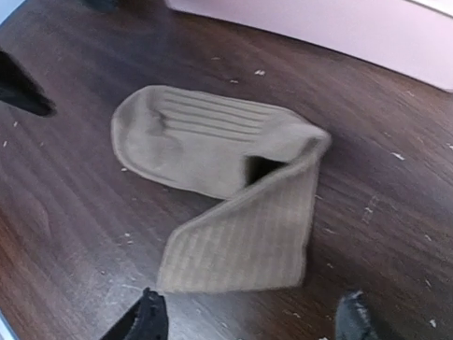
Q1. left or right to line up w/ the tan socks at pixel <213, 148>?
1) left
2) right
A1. 1

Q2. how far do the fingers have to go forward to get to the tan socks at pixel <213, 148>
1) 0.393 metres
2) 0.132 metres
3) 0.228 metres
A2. 2

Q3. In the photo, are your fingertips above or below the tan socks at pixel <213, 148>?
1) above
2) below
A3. 2

